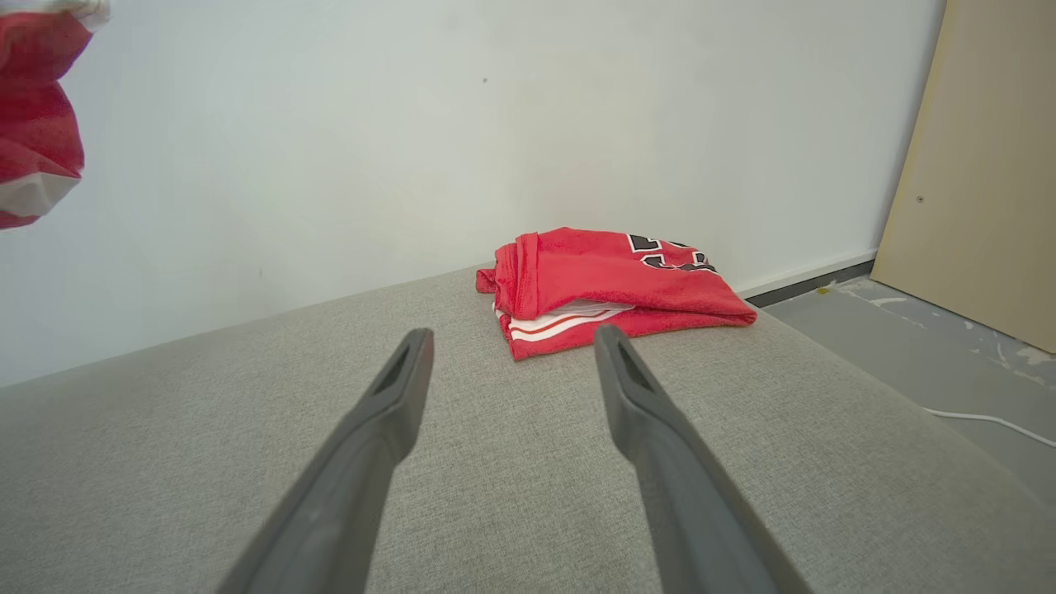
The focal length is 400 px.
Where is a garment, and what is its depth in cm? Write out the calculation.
Position in the image: (573, 279)
Edges: (494, 300), (713, 267)
Size in pixels = √((713 − 494)² + (300 − 267)²) = 221 px
Physical size ≈ 20.0 cm
Distance = focal length × physical size ÷ size in pixels = 400 × 20.0 ÷ 221 = 36.2 cm
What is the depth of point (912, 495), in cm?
19.0
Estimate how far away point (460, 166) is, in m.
0.60
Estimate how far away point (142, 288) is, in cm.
54.7
